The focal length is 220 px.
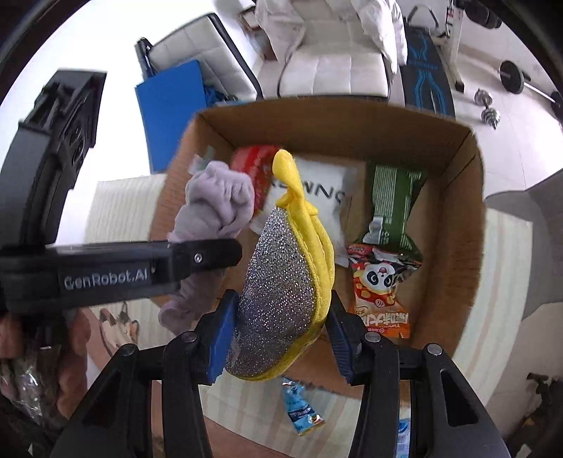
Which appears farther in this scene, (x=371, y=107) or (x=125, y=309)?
(x=125, y=309)

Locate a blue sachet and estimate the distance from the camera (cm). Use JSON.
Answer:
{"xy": [299, 408], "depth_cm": 23.0}

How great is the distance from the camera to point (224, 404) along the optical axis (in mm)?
292

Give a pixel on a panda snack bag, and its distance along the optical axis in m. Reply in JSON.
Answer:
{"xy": [380, 288], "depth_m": 0.196}

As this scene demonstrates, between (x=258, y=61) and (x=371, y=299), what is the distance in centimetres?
179.9

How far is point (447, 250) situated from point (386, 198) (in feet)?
0.300

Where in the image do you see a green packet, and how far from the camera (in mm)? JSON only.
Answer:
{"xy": [393, 197], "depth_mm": 202}

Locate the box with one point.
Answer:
[472,225]

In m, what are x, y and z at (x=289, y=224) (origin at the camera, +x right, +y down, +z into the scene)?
(0.004, -0.007, 0.104)

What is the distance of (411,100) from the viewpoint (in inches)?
29.60

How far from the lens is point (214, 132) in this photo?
0.278 meters

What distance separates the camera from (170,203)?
0.836 feet

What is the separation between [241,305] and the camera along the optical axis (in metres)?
0.107

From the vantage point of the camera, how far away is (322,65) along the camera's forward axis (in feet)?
2.172

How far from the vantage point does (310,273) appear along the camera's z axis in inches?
3.88

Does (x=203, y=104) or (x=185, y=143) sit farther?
(x=203, y=104)

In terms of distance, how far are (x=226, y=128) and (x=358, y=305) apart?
281 millimetres

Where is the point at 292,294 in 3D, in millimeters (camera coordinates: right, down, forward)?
(5, 26, 100)

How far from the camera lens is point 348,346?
7.3 cm

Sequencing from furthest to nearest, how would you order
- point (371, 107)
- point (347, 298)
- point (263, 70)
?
point (263, 70)
point (347, 298)
point (371, 107)

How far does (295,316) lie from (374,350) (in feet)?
0.142
